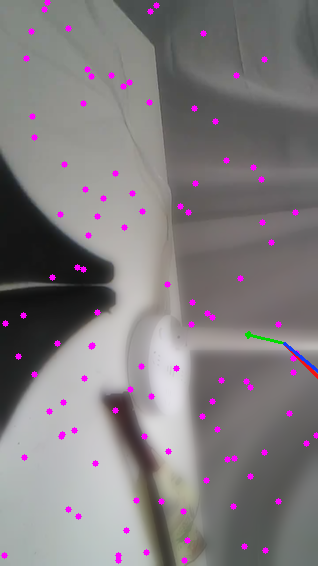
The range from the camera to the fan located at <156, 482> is 0.53 m.
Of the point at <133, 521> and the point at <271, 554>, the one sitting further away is the point at <271, 554>.
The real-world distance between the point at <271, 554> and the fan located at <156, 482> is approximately 1.20 m.
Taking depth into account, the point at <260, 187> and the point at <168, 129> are 0.43 m apart.
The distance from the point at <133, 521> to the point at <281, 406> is 1.05 m.
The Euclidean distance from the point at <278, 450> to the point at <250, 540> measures 0.34 m.
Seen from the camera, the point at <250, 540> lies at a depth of 1.46 m.
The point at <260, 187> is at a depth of 1.43 m.
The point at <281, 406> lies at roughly 1.46 m from the camera.
